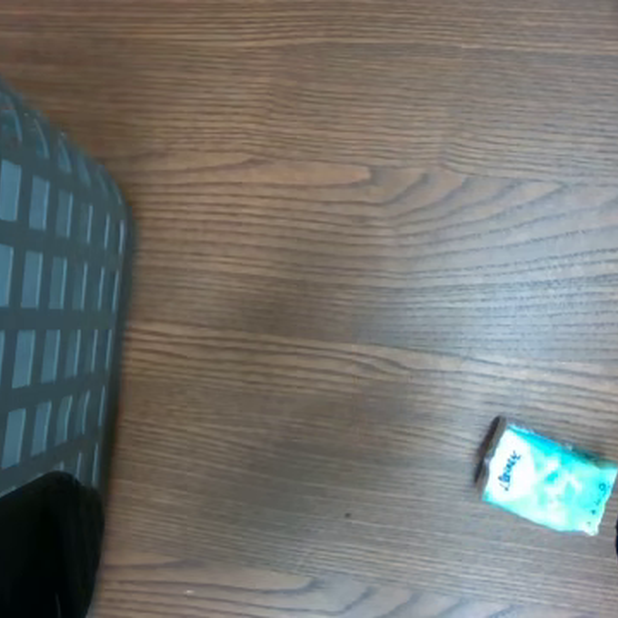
the teal packet at [548, 481] depth (from camera) (centimetres)	34
the teal packet at [548, 481] longest dimension (centimetres)	8
the teal packet at [548, 481] - width (centimetres)	5
